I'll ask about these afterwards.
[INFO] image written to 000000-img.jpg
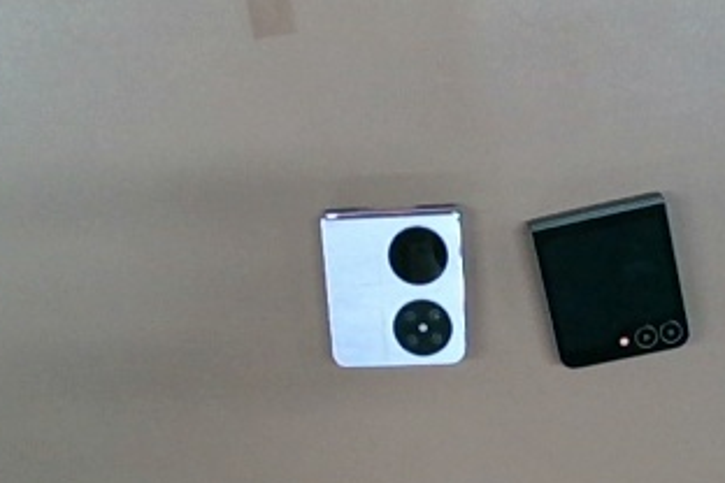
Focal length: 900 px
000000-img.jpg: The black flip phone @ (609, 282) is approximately 7.0 cm in width.
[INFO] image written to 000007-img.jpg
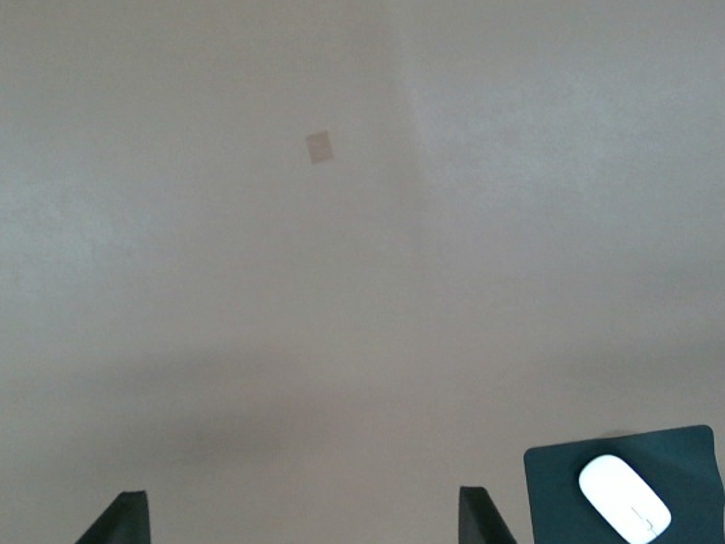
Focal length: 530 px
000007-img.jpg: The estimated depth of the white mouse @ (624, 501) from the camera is 55.1 cm.
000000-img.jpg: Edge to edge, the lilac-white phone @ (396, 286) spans 7.5 cm.
